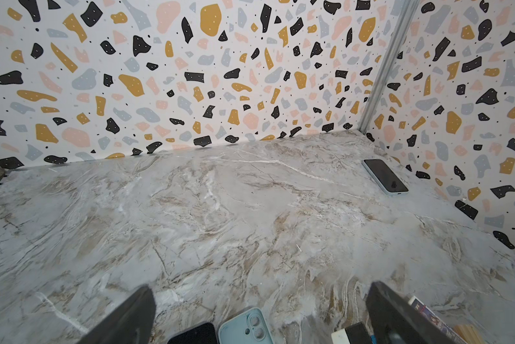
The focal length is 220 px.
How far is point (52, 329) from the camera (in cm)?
32.6
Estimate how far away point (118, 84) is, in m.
0.560
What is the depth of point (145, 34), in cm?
52.2
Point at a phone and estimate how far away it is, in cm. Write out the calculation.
Pixel: (194, 342)
Edge pixels: (168, 340), (218, 340)
Apparent size = 218 - 168 = 50 px
Actual size ≈ 7.3 cm
Depth = focal length · actual size / apparent size = 220 · 7.3 / 50 = 32.1 cm
